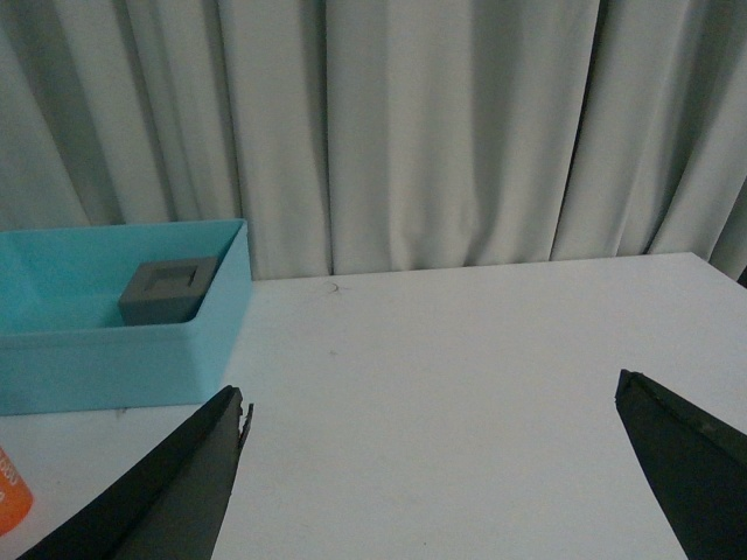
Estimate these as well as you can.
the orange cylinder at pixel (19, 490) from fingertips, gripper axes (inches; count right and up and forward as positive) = [-11.1, -9.6, +5.9]
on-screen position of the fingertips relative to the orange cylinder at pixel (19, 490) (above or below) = above
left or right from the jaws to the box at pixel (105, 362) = left
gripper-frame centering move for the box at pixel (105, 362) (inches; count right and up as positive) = [-10.0, -7.9]
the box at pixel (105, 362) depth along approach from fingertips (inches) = 9.9
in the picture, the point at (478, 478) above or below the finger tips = below
